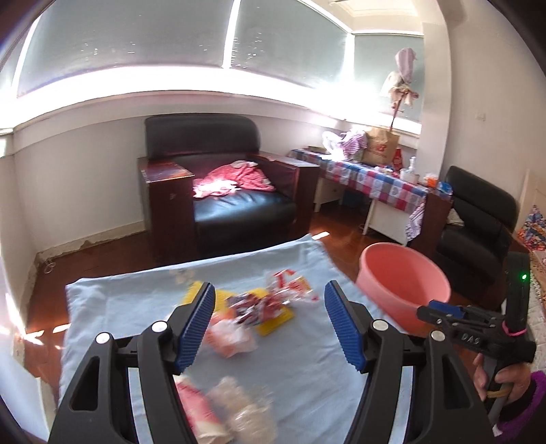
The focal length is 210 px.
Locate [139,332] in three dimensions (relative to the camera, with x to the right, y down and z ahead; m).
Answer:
(-0.197, 0.149, 0.242)

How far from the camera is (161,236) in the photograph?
0.750 metres

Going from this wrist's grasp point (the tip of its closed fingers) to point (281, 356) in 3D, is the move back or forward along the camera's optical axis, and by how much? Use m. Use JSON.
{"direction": "forward", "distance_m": 0.121}

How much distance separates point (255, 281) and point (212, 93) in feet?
4.428

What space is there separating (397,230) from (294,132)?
4.196 feet

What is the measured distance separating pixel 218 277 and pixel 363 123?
7.812 feet

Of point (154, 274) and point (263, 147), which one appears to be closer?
point (154, 274)

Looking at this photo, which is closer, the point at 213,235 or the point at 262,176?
the point at 213,235

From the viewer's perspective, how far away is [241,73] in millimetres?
1249

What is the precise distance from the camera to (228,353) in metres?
0.227

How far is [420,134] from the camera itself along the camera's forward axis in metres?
1.443

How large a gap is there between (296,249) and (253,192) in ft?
2.528

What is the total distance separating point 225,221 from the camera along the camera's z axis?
2.971ft

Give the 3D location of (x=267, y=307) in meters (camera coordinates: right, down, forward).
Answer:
(-0.006, 0.103, 0.278)

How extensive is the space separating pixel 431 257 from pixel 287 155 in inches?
61.35

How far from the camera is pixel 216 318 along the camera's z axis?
25.4cm

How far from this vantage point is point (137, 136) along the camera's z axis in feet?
3.421

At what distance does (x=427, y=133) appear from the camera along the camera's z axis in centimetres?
138.6

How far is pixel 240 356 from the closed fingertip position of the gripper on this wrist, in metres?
0.178

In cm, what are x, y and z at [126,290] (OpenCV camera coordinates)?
(-25.6, 10.3, 29.6)

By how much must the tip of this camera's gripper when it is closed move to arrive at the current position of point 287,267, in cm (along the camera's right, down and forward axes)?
(3.2, 3.7, 29.3)

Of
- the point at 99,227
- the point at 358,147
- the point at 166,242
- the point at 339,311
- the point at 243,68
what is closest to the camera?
the point at 339,311

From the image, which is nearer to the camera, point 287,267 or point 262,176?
point 287,267

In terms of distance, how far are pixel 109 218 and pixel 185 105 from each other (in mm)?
927

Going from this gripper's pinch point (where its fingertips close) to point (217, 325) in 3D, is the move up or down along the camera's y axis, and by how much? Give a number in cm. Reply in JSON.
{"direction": "down", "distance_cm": 8.4}

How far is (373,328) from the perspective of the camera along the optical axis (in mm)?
73

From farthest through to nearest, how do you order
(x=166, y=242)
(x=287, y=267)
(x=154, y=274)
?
1. (x=166, y=242)
2. (x=287, y=267)
3. (x=154, y=274)
